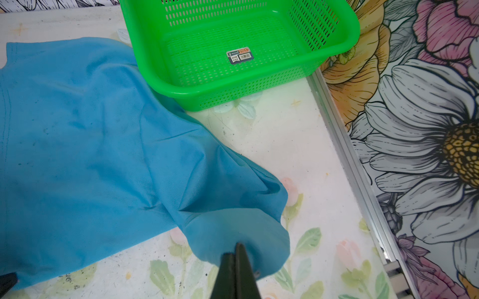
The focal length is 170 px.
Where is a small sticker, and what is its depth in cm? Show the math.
Location: (240, 55)
Opposite edges: (228, 58), (251, 52)
Apparent span = √((251 − 228)² + (58 − 52)²) = 24 px
Actual span ≈ 5.3 cm
Distance from the camera = focal length × actual span / apparent span = 170 × 5.3 / 24 = 37.5 cm
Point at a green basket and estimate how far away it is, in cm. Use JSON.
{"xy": [183, 33], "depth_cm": 37.0}
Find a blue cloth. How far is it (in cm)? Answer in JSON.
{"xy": [115, 170], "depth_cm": 26.6}
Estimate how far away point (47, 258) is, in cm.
22.7
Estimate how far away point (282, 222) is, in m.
0.276
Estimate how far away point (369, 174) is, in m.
0.358
